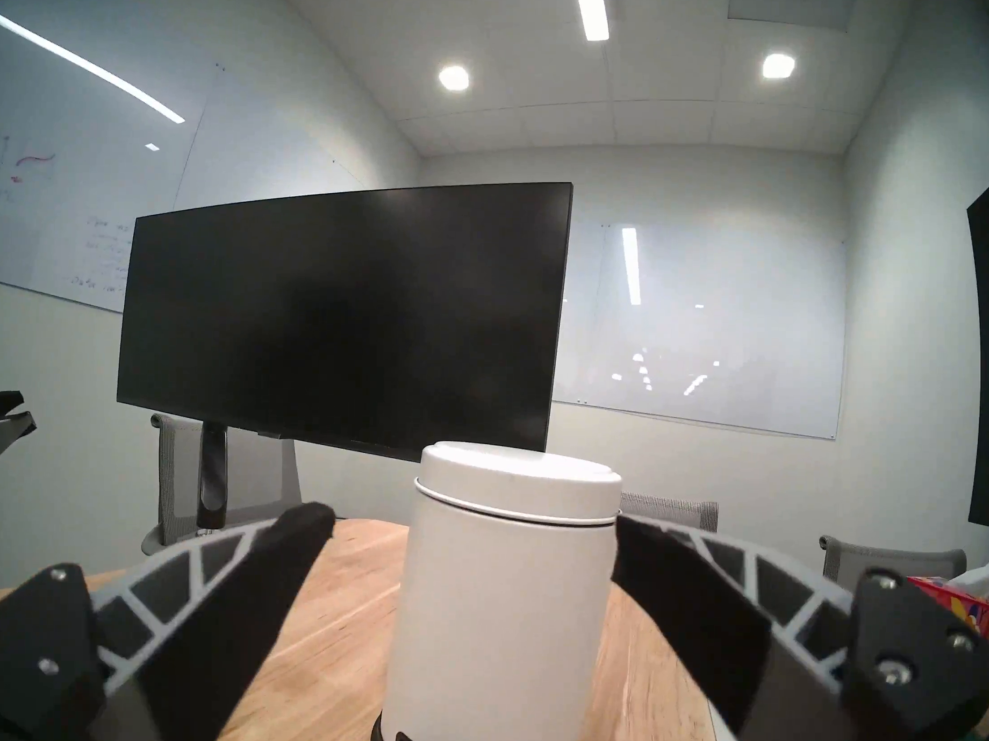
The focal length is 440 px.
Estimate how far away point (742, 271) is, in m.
2.528
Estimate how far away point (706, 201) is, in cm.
263.5
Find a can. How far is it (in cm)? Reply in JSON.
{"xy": [500, 635], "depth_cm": 27.9}
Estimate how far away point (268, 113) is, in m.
2.065
